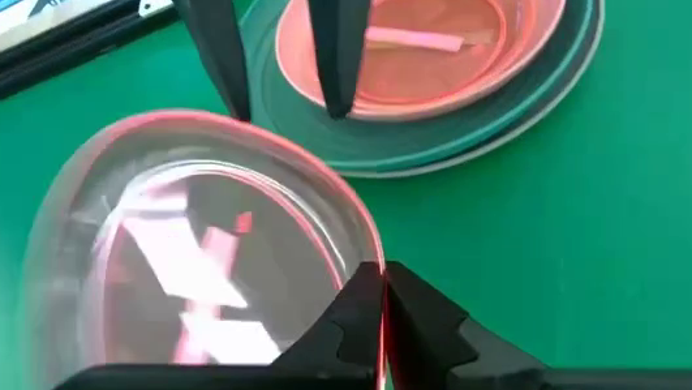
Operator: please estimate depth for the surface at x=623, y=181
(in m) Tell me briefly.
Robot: Somewhere near 0.224 metres.
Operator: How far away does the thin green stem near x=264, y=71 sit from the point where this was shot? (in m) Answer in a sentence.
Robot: I don't see a thin green stem.
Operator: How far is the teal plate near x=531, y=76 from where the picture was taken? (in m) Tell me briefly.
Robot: 0.247 metres from the camera.
